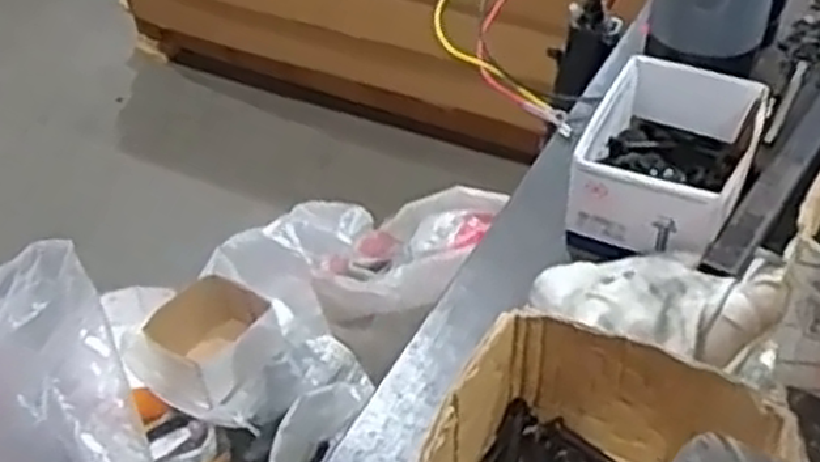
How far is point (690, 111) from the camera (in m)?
0.580
